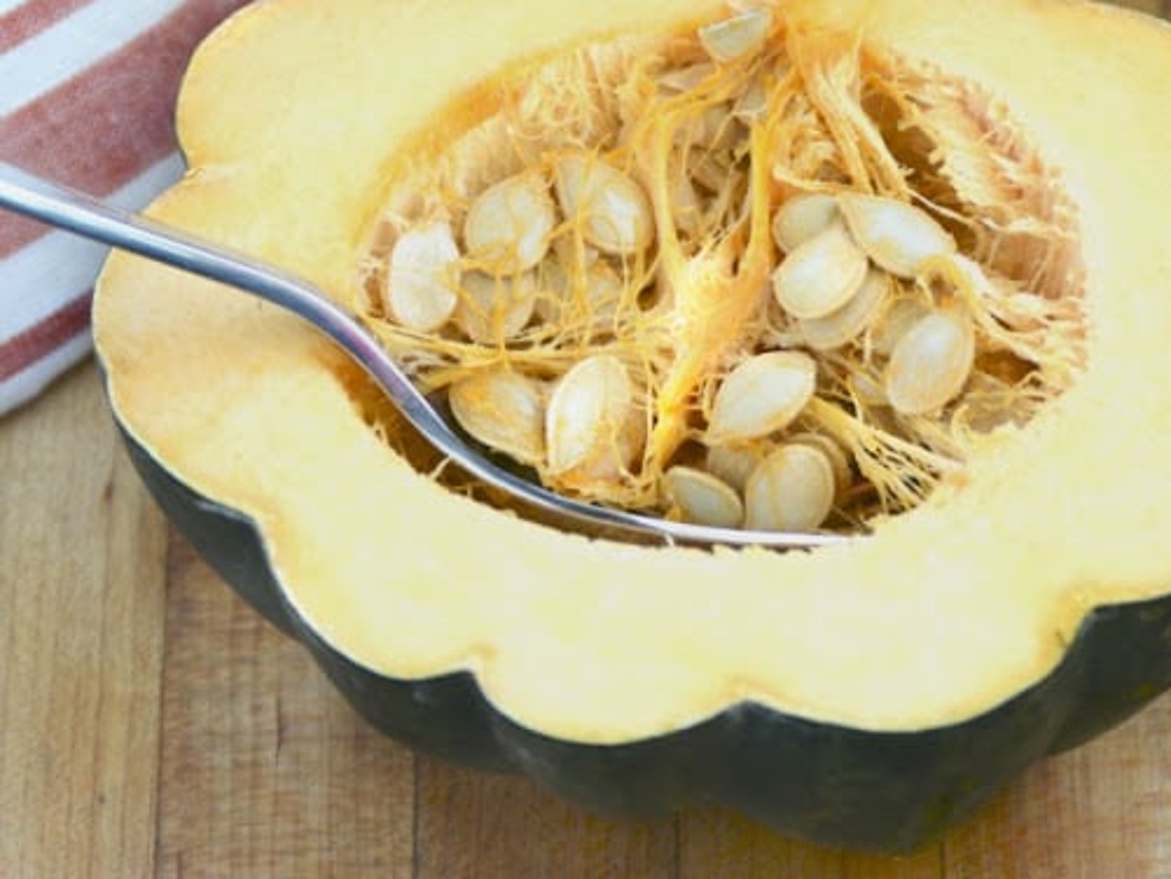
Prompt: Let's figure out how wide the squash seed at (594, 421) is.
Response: 0.011 metres

